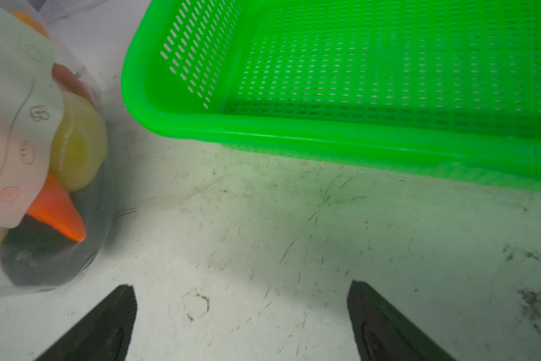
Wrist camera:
Gust hitting the green perforated basket at x=394, y=65 on its outward-facing side: would it move left or right in the photo?
[a] right [b] left
b
To blur out the part of the green perforated basket at x=394, y=65 for privacy, which half of the image should I blur, left or right?
[a] left [b] right
b
To slide the carrot at x=52, y=209 to the nearest side edge of the photo, which way should it move, right or left?
[a] right [b] left
b
